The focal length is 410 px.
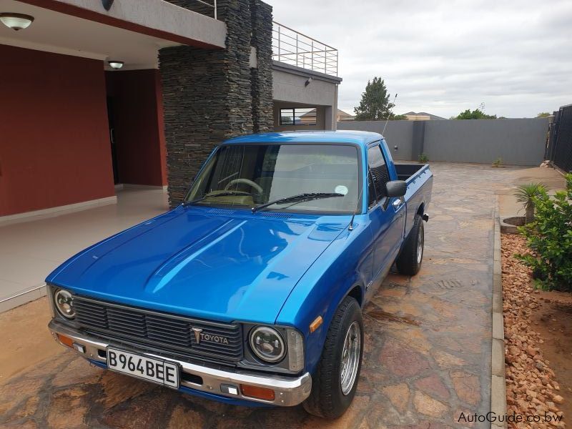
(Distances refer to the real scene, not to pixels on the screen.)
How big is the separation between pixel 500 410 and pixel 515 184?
13076 mm

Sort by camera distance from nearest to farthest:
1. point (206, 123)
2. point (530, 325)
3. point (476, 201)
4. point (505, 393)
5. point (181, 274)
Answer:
point (181, 274) < point (505, 393) < point (530, 325) < point (206, 123) < point (476, 201)

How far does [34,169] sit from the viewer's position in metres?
8.34

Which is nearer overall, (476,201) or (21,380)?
(21,380)

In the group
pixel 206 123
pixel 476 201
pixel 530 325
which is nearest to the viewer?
pixel 530 325

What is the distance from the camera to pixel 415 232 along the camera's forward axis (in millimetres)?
5191

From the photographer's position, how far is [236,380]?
2109 mm

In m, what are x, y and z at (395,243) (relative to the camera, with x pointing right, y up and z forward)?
(1.10, -0.29, 4.15)

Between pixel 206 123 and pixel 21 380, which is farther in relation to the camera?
pixel 206 123

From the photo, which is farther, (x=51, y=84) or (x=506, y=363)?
(x=51, y=84)

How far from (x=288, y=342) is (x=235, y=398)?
45cm

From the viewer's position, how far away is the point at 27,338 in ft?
12.6

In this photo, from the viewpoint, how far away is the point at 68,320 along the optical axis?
8.92 ft

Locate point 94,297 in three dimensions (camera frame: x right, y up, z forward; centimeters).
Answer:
(-114, -49, 246)

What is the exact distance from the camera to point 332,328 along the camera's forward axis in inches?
97.2

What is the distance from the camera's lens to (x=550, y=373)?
348 cm

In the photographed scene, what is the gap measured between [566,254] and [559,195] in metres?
0.60

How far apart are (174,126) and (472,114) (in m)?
27.9

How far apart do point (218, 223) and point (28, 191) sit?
22.4ft

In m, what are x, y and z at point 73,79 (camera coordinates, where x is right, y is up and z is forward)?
(-4.66, 2.95, 9.04)

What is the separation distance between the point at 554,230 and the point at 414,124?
787 inches

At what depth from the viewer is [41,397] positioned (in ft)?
9.87

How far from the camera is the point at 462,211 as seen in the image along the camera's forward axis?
9.59 metres
